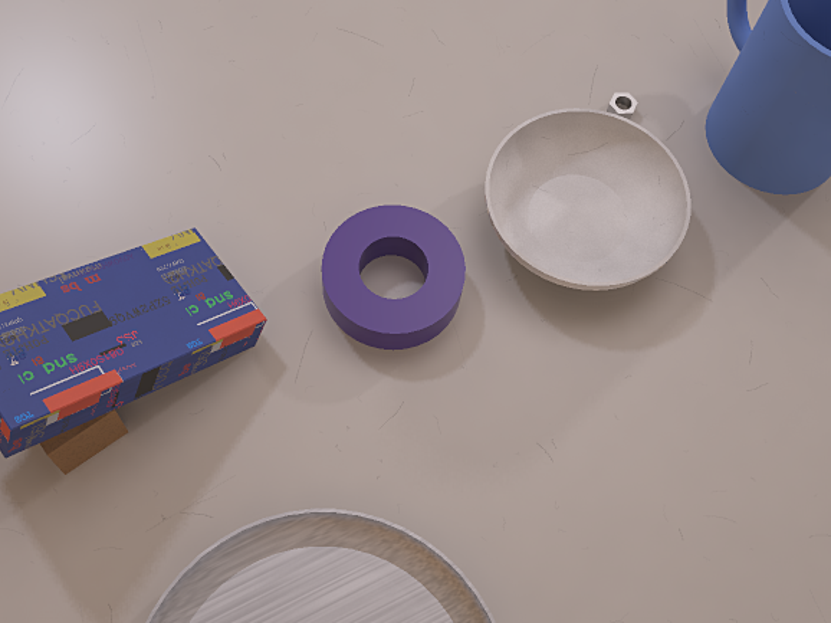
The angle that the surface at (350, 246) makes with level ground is 0 degrees.
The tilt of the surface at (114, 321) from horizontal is 24 degrees.
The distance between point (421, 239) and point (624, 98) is 6 inches.
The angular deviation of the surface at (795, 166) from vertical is 0 degrees.
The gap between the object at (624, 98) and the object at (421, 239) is 5 inches.
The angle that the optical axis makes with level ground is 66 degrees.
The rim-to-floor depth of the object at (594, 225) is 1 inch.
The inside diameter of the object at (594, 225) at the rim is 4 inches.
